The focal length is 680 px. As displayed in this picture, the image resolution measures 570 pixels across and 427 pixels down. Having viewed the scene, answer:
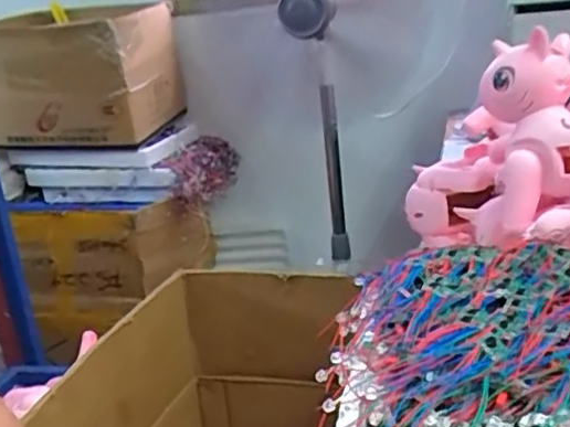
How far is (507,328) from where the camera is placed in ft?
1.181

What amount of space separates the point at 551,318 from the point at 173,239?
1.156 meters

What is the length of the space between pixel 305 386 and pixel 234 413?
0.122 meters

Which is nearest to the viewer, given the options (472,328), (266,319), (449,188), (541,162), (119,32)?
(472,328)

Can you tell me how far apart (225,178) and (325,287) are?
89.4cm

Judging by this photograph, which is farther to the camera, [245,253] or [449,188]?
[245,253]

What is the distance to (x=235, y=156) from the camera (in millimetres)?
1641

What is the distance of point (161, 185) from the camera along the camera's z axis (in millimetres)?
1432

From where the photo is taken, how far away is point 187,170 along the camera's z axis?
1.465 metres

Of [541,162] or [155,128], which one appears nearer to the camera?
[541,162]

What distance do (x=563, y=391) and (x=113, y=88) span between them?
121.7 cm

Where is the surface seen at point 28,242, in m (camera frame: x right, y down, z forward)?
(-0.546, 0.061, 1.447)

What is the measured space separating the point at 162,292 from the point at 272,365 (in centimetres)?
15.9

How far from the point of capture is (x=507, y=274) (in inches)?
16.15

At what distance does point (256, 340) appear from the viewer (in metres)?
0.808

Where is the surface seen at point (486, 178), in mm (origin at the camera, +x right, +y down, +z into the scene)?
(182, -32, 617)

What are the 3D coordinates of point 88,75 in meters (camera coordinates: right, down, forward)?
(-0.398, -0.280, 1.381)

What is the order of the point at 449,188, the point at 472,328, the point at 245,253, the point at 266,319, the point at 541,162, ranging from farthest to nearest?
the point at 245,253, the point at 266,319, the point at 449,188, the point at 541,162, the point at 472,328

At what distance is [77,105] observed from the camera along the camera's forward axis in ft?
4.662

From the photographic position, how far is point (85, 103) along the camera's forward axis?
1.416 meters

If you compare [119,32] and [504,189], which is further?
[119,32]

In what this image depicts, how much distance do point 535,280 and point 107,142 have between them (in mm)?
1187

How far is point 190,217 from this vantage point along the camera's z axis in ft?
4.761
